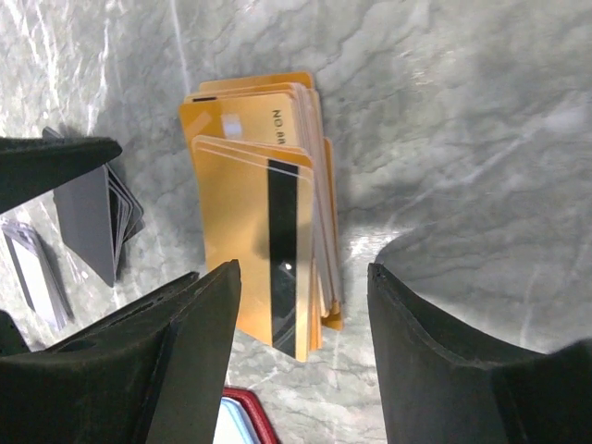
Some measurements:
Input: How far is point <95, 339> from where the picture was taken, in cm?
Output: ~8.0 centimetres
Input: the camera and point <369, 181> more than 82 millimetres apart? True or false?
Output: true
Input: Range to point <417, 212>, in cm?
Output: ~13.1 centimetres
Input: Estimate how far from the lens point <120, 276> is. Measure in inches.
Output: ~10.8 inches
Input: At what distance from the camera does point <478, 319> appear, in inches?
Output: ~5.3 inches
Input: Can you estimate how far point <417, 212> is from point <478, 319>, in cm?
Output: ~4.3 centimetres
